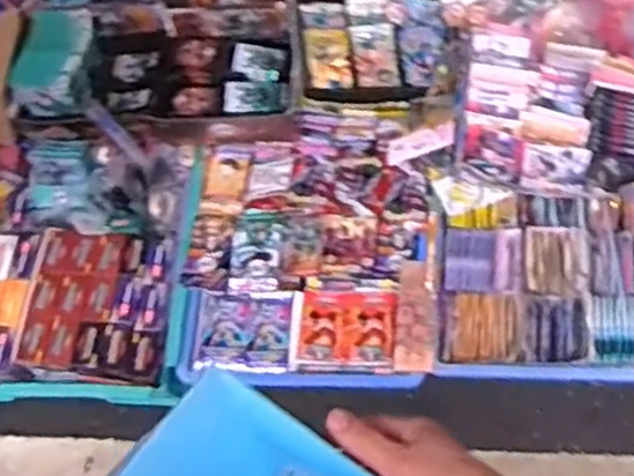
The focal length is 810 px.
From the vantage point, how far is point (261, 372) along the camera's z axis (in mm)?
1247

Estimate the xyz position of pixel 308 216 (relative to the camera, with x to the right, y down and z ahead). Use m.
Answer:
(-0.009, -0.033, 1.307)

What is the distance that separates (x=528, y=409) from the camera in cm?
134.4

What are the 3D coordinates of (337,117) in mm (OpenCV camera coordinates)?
(38, -194, 1326)

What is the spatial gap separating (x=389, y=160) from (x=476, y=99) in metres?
0.168

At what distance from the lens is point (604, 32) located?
46.51 inches

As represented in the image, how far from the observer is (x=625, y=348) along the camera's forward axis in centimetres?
112.5

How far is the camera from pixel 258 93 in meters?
1.308

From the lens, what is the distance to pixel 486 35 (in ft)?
4.082

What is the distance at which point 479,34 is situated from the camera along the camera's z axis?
1245 mm

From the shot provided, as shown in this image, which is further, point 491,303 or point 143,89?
point 143,89

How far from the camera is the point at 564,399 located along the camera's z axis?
134.4cm

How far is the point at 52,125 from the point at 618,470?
1085 millimetres

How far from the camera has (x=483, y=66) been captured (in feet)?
4.017

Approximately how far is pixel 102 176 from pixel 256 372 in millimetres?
386

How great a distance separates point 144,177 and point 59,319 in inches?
9.71

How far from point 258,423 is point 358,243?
717mm

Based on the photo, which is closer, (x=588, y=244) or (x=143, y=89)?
(x=588, y=244)

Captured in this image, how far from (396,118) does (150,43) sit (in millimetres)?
411

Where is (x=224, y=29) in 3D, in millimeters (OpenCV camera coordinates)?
(-144, -341, 1387)
